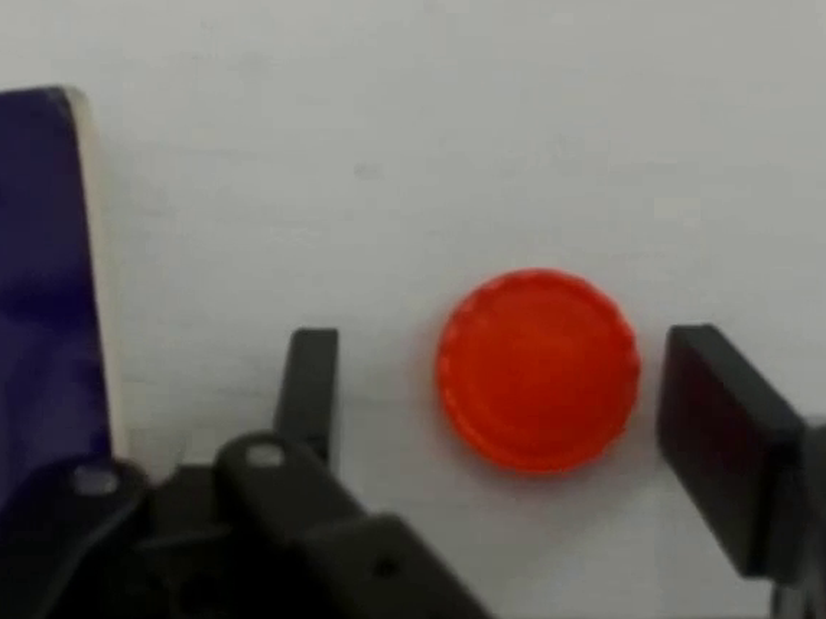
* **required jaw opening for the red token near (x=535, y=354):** 3 centimetres
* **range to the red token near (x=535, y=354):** 17 centimetres
